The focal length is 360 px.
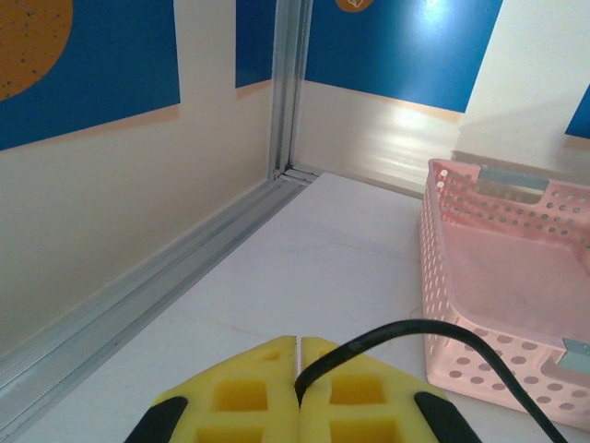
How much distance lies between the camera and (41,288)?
1.038 ft

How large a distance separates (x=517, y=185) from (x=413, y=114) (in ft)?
0.575

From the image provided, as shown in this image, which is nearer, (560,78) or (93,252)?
(93,252)

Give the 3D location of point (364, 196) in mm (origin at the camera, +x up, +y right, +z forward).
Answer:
(37, 102, 535)

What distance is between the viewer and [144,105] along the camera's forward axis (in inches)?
14.04

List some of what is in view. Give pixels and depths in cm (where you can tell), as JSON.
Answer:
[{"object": "pink basket", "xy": [516, 268], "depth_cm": 41.0}, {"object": "black wire", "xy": [397, 334]}]

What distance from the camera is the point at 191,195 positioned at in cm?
47.2

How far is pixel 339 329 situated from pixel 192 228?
0.263 metres

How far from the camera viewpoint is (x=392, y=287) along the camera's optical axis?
365 millimetres

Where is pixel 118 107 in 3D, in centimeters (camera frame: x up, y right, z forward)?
(10.4, -16.2, 33.0)

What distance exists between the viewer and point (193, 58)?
395 mm

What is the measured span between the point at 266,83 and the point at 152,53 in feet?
0.758

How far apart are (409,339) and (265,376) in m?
0.268

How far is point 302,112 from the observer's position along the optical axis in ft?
2.001

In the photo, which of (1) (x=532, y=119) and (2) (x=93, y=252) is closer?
(2) (x=93, y=252)

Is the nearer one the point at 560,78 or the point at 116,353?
the point at 116,353

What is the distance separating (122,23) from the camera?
0.305m

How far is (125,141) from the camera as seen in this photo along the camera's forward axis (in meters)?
0.349
